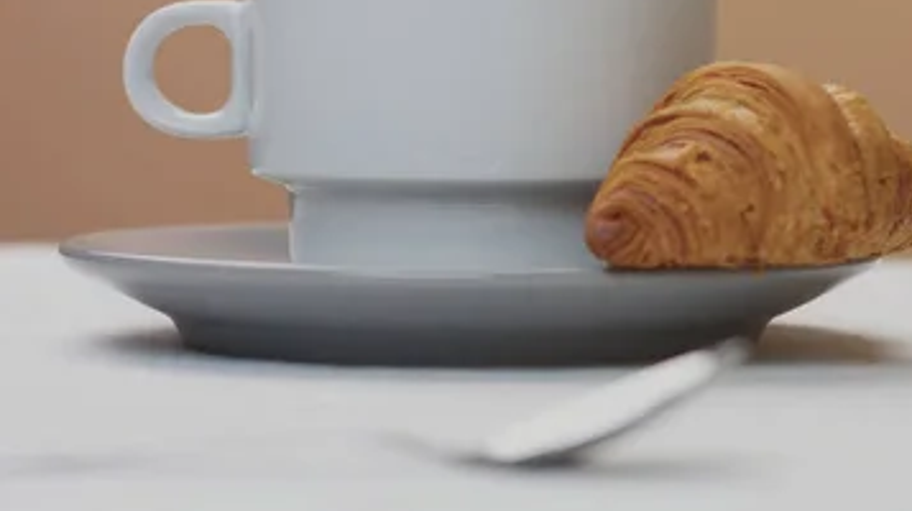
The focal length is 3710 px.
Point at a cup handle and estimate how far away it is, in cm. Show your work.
Pixel: (152, 90)
Opposite edges: (185, 136), (195, 1)
Span in pixels = sqrt((195 - 185)^2 + (136 - 1)^2) = 135 px
Real span: about 2.9 cm
Depth = focal length * real span / span in pixels = 3710 * 2.9 / 135 = 79.7 cm
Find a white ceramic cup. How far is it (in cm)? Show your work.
Pixel: (435, 95)
Opposite edges: (144, 116), (711, 60)
Span in pixels = sqrt((711 - 144)^2 + (116 - 60)^2) = 570 px
Real span: about 11.2 cm
Depth = focal length * real span / span in pixels = 3710 * 11.2 / 570 = 72.9 cm
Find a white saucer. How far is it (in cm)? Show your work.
Pixel: (427, 310)
Opposite edges: (60, 249), (857, 272)
Span in pixels = sqrt((857 - 60)^2 + (272 - 249)^2) = 797 px
Real span: about 14.6 cm
Depth = focal length * real span / span in pixels = 3710 * 14.6 / 797 = 68.0 cm
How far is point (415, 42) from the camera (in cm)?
71.9
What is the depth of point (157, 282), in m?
0.686
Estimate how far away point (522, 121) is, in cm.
72.2
